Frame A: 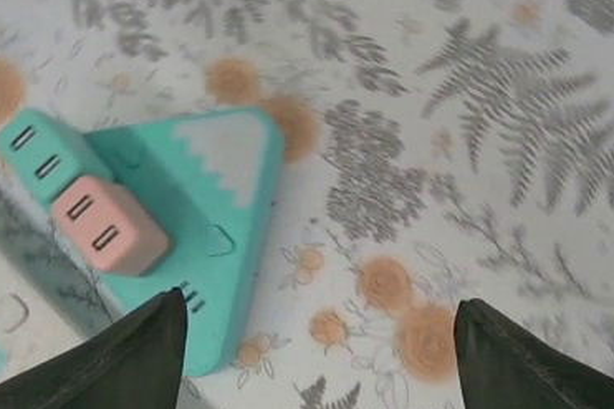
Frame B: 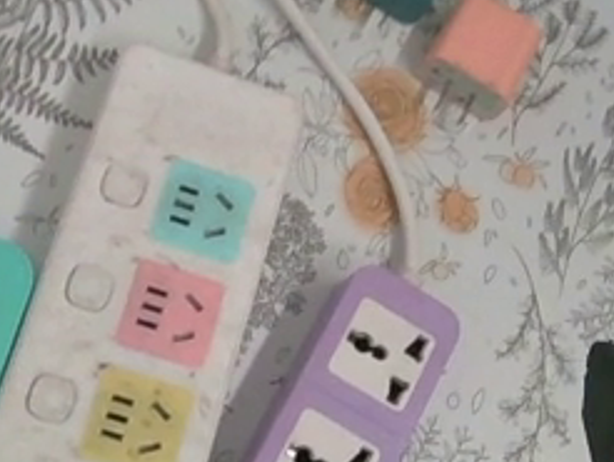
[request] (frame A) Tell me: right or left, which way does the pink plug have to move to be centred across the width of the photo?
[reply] right
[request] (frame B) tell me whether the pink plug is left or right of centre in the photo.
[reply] right
